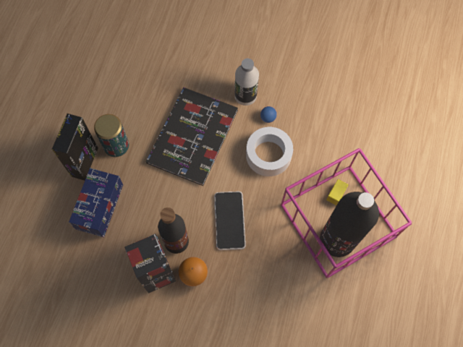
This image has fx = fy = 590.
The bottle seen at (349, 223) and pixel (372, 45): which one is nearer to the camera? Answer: The bottle seen at (349, 223).
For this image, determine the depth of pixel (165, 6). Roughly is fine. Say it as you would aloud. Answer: Five feet.
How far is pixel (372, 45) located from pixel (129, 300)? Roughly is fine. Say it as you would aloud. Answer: Three feet.
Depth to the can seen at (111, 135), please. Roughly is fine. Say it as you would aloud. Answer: Five feet.
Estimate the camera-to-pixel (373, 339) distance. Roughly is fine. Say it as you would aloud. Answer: Four feet.
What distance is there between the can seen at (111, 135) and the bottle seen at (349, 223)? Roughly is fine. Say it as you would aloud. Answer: Two feet.
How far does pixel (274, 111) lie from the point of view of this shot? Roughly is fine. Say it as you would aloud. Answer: Five feet.
